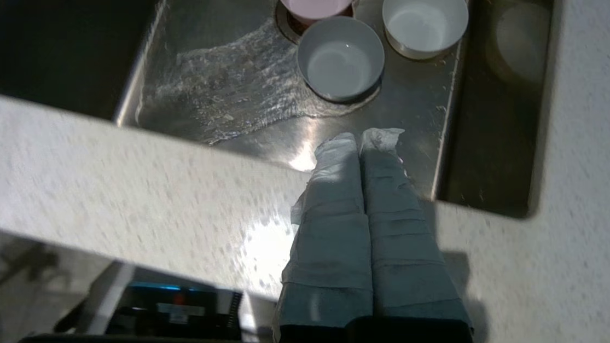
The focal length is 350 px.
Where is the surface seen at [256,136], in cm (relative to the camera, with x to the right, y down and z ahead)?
(-6.8, -5.0, 50.9)

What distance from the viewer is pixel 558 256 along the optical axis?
0.250 meters

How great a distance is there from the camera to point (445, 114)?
50.0 cm

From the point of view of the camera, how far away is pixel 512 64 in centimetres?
35.4

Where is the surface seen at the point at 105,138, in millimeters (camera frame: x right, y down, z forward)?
(-157, -26, 285)

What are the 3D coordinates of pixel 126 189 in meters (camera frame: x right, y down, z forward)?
(-0.137, 0.014, 0.277)

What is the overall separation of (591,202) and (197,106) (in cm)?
47.6

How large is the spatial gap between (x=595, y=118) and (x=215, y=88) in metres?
0.457

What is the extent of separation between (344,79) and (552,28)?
27.0 cm

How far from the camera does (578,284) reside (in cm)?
24.5

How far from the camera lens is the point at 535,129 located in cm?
28.0

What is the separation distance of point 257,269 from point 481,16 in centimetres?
47.5

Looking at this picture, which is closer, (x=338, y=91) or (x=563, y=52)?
(x=563, y=52)

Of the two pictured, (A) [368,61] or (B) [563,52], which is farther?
(A) [368,61]

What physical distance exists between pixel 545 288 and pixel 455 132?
0.901ft

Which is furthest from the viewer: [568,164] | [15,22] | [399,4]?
[399,4]

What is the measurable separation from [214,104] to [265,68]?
9.2 centimetres

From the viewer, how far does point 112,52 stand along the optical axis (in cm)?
49.7

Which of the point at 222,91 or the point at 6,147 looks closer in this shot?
the point at 6,147

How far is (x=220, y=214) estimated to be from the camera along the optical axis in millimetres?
270

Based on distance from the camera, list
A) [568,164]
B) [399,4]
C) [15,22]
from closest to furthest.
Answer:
[568,164] < [15,22] < [399,4]

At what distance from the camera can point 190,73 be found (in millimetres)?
537

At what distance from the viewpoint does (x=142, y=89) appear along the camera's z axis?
0.534 meters
